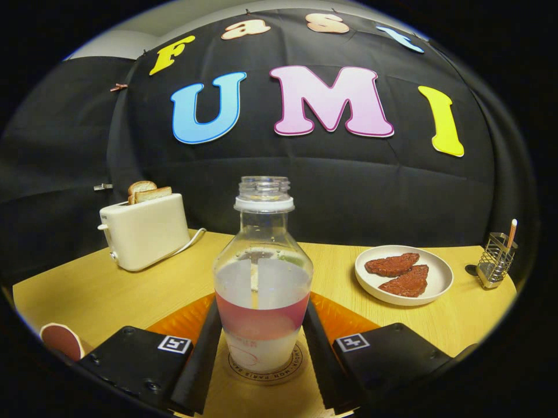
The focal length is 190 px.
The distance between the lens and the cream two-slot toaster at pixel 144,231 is 33.0 centimetres.
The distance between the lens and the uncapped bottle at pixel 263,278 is 8.7 centimetres.
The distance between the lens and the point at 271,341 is 9.0 centimetres.
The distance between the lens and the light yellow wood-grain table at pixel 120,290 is 23.3 centimetres.
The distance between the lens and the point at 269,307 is 8.4 centimetres.
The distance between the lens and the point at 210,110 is 52.6 centimetres.
